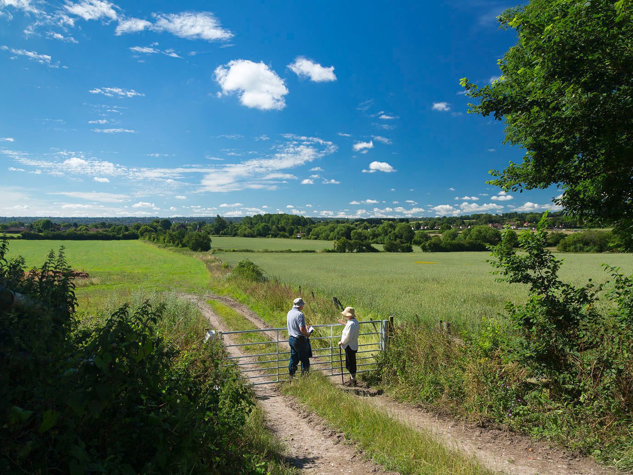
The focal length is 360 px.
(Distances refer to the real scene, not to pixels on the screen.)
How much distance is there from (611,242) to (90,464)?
9.66m

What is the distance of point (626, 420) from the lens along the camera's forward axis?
5.32 m

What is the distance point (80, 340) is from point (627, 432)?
7.01 m

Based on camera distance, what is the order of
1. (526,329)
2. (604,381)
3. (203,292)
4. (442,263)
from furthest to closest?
(442,263) > (203,292) > (526,329) > (604,381)

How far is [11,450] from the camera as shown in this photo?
6.82 ft

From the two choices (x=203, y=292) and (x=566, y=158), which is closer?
(x=566, y=158)

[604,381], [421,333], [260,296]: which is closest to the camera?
[604,381]

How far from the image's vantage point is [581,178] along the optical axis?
712 cm

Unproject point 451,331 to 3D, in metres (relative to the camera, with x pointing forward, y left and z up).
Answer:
(8.66, -3.21, -2.24)

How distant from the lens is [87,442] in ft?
7.77

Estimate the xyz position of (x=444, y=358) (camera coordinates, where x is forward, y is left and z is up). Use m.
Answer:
(7.58, -2.66, -2.54)

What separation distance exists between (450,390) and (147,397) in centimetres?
595

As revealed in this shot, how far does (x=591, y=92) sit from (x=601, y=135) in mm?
845

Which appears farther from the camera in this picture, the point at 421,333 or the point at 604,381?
the point at 421,333

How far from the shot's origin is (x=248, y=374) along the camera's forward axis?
29.8 feet

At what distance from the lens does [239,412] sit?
474 centimetres

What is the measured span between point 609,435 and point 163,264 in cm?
4352

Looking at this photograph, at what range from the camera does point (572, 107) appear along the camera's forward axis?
5.67 m

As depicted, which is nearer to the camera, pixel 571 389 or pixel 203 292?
pixel 571 389

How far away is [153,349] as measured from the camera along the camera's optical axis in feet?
8.66

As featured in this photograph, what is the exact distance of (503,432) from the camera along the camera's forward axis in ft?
19.7

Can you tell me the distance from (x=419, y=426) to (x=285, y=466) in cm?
265

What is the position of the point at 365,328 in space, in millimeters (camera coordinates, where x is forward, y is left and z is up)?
(11925, -1593, -3000)
